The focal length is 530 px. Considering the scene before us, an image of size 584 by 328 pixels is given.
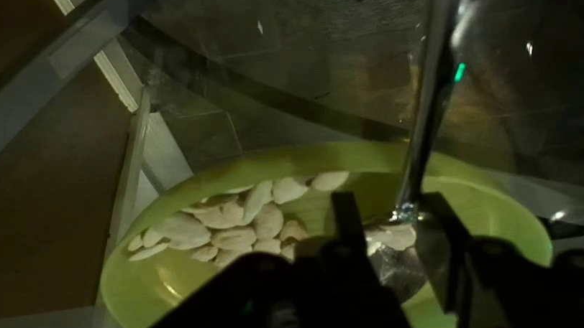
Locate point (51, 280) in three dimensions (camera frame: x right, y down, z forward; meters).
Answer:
(-0.115, 0.056, 0.252)

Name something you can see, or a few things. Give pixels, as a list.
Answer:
- spoon (429,102)

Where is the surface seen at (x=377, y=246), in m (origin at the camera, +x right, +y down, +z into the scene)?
(0.034, 0.033, 0.211)

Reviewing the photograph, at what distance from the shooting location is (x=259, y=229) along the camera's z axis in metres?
0.203

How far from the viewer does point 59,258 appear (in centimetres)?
23.8

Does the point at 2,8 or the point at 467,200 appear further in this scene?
the point at 467,200

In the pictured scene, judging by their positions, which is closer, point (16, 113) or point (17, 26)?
point (17, 26)

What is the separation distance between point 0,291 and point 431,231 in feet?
0.706

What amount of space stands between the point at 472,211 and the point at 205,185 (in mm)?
109

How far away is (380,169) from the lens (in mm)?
167

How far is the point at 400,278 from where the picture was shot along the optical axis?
0.223 metres

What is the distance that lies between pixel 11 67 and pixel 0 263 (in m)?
0.117

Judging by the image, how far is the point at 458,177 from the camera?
17.5 centimetres

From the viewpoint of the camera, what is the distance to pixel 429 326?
0.280 metres

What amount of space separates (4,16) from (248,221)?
0.102m

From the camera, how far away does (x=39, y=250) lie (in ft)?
0.764

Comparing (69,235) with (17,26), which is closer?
(17,26)

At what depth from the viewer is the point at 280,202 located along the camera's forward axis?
0.192 meters
